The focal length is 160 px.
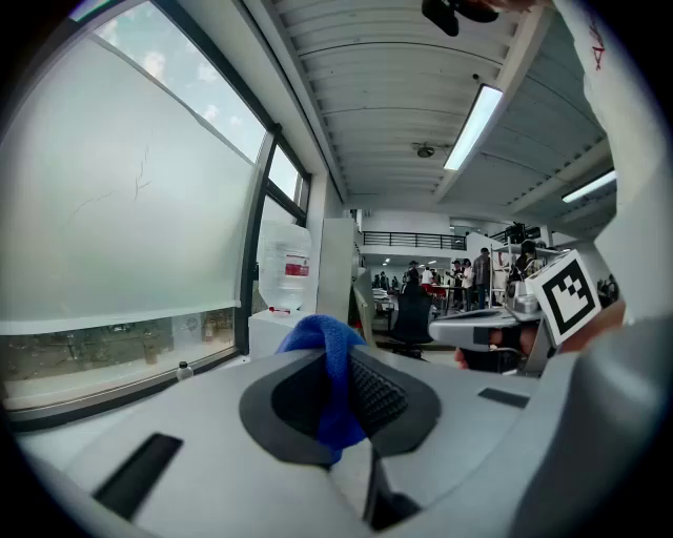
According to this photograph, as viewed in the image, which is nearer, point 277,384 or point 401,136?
point 277,384

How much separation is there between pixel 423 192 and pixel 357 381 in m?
3.58

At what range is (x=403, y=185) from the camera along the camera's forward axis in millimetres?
2650

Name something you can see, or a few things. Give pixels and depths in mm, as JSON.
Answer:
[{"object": "blue cloth", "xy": [315, 334], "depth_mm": 104}]

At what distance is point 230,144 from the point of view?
2.825 feet

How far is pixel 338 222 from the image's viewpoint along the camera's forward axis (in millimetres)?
1928

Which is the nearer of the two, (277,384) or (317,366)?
(277,384)

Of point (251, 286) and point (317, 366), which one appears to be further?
point (251, 286)

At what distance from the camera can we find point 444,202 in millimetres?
2741

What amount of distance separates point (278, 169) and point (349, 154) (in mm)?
1102

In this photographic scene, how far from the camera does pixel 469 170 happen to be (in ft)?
6.14

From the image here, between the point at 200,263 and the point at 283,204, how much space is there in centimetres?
107.3

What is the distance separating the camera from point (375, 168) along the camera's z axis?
2.27 metres

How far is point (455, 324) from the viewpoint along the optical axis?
6.17 inches

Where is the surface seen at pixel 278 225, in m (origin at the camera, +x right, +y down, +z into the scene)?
(-0.279, -0.201, 0.714)

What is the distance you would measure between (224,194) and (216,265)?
1.645 feet

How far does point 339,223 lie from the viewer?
6.308 feet

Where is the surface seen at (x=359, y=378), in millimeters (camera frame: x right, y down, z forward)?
(13, 64, 80)
